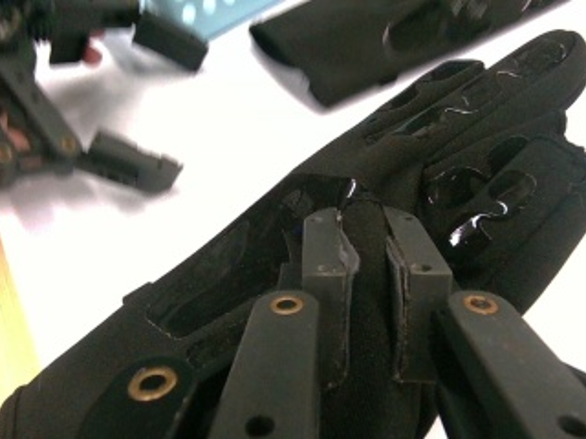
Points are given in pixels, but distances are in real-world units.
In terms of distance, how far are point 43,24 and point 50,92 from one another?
7.6 centimetres

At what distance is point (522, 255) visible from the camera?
9.8 centimetres

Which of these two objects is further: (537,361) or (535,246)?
(535,246)

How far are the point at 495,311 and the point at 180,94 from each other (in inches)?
8.95

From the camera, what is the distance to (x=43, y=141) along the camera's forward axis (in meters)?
0.17

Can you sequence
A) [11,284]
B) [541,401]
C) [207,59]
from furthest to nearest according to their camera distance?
[207,59] → [11,284] → [541,401]

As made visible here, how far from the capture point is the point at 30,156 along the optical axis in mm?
169

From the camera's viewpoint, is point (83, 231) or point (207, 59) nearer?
point (83, 231)

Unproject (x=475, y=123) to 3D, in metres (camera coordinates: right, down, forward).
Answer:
(0.058, -0.031, 0.123)

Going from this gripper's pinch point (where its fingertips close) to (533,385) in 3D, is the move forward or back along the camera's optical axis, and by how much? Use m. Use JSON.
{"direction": "back", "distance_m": 0.063}

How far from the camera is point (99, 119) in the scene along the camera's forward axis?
246mm

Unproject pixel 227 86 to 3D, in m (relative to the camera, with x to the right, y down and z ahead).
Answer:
(-0.038, -0.080, 0.242)

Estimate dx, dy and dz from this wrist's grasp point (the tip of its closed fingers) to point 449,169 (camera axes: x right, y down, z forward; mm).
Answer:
(32, -22, 10)

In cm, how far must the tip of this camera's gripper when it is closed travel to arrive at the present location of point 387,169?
2.6

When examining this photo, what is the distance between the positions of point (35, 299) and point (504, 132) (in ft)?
0.67

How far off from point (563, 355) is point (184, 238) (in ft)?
0.53

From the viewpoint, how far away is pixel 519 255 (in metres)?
0.10

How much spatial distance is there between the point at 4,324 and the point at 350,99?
201 mm

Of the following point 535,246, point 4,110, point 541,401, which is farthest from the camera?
point 4,110

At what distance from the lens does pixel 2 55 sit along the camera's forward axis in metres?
0.17

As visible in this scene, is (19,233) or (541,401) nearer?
(541,401)

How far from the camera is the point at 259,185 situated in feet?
0.65

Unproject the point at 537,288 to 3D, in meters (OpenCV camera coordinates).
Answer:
(0.062, 0.017, 0.096)

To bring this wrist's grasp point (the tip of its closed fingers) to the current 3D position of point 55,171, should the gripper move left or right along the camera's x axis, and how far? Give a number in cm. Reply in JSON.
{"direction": "left", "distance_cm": 11.9}

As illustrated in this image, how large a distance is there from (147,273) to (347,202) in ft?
0.37

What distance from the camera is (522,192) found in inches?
4.21

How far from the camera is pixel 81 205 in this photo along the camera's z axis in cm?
21.2
